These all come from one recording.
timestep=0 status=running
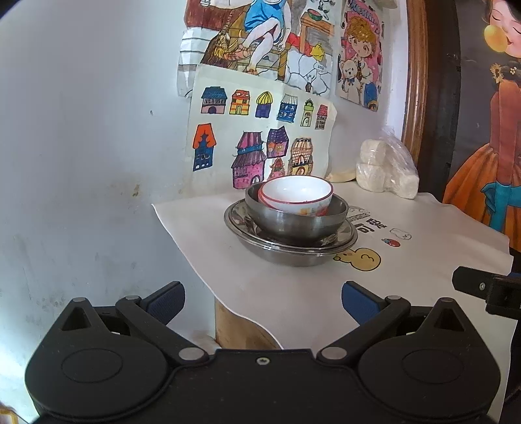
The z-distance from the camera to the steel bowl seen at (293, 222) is 0.248 meters.
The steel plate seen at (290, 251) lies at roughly 0.227 meters from the camera.
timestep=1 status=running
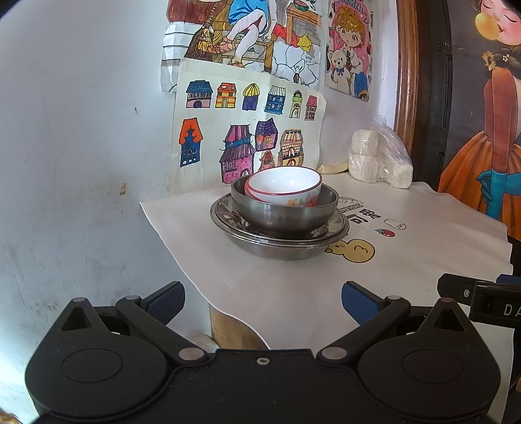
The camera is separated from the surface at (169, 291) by 0.115 meters.
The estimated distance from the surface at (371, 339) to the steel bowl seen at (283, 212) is 0.181 meters.
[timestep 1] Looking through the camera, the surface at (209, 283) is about 0.208 meters away.
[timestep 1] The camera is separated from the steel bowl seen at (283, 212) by 0.239 meters.
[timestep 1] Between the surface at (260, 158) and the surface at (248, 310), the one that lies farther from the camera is the surface at (260, 158).
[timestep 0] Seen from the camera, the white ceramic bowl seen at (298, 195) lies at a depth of 0.283 meters.
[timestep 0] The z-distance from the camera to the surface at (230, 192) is 0.454 meters.
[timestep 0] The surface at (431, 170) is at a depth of 0.822 meters.
